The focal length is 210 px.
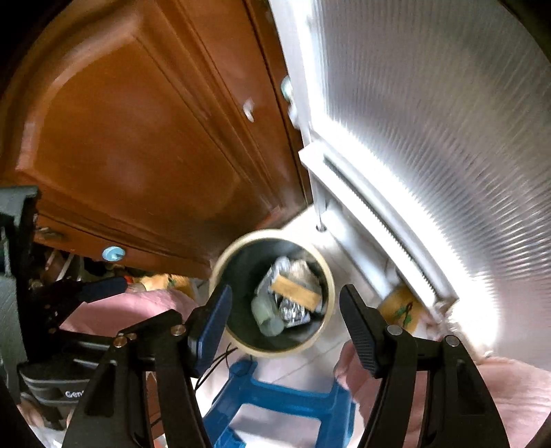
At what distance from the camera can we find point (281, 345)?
38.1 centimetres

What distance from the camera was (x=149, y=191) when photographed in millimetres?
241

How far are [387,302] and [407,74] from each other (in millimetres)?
434

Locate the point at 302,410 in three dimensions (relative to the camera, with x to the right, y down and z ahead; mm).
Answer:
(43, 394, 355)

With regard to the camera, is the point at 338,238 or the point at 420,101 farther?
the point at 338,238

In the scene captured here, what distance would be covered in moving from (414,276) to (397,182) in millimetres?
93

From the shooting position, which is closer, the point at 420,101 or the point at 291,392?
the point at 420,101

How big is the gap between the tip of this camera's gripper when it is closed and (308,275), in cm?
39.6

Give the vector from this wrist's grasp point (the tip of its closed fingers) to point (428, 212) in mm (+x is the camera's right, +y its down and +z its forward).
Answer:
(117, -55, 14)

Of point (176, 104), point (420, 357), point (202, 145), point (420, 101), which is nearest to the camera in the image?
point (420, 357)

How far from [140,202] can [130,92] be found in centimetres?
16.0

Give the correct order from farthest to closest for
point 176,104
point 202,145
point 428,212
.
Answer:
point 202,145 > point 176,104 > point 428,212

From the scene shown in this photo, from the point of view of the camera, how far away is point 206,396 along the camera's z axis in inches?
21.77

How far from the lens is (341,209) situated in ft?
1.615

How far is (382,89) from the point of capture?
10.6 cm

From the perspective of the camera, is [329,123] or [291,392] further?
[291,392]

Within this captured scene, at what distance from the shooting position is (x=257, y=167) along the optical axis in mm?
346

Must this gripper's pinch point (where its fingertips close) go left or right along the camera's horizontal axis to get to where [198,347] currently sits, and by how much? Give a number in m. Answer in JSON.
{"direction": "left", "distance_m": 0.035}

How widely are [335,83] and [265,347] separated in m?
0.418

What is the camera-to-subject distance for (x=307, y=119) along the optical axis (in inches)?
8.23

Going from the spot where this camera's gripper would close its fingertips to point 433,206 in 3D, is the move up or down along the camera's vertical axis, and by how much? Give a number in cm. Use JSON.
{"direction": "up", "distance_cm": 5.9}

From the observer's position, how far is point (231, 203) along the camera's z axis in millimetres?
393

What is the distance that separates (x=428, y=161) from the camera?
0.373 feet

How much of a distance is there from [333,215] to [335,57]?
401 mm

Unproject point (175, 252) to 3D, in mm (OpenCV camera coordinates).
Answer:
(-226, 37, 402)

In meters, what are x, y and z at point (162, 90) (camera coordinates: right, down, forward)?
(-0.117, -0.140, 0.143)
